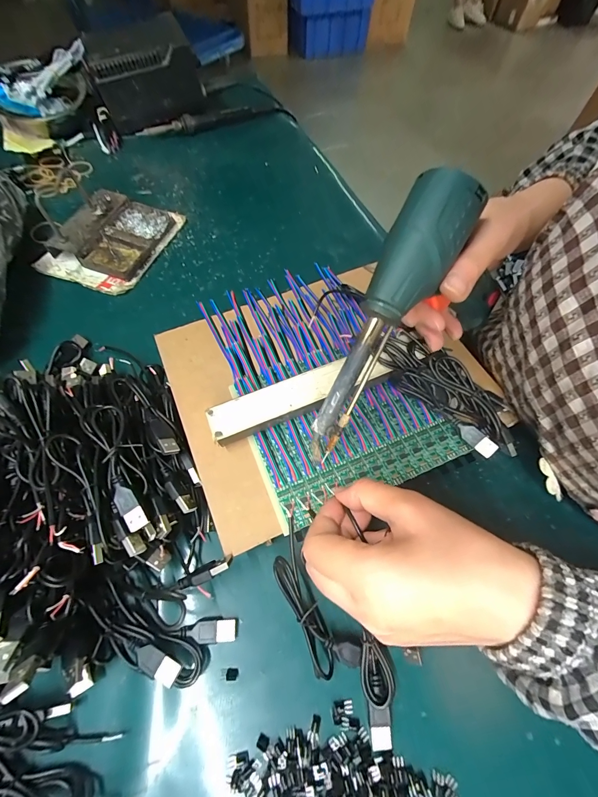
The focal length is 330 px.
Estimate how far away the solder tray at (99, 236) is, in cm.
39.8
